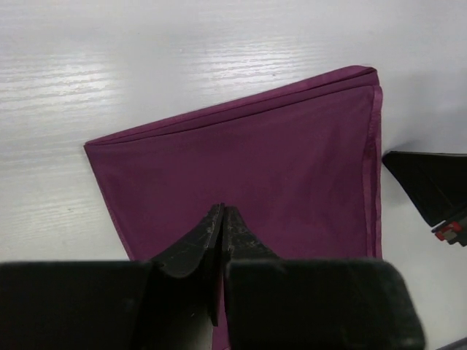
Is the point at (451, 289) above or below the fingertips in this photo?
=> In the photo, the point at (451, 289) is below the fingertips.
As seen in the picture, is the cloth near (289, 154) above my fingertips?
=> Yes.
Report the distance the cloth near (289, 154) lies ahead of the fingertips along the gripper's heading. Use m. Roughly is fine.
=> The cloth near (289, 154) is 0.10 m ahead.
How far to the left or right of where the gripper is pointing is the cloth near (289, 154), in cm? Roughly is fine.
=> 5 cm right, roughly.
